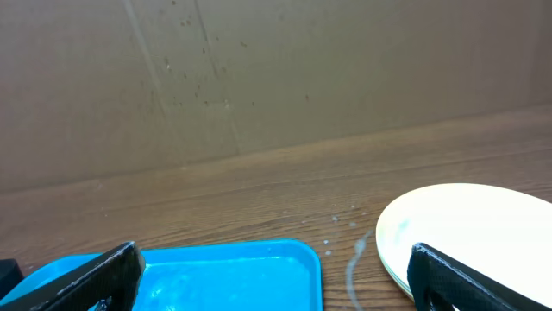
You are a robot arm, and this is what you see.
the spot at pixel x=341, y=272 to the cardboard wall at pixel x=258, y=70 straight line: 420 millimetres
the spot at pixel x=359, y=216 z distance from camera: 376 millimetres
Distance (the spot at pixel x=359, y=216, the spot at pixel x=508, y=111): 415 millimetres
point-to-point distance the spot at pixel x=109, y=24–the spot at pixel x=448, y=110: 717 millimetres
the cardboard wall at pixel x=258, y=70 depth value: 576 millimetres
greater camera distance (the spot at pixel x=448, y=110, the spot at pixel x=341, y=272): the spot at pixel x=448, y=110
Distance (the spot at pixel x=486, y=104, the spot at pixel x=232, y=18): 530 millimetres
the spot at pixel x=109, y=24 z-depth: 570 millimetres
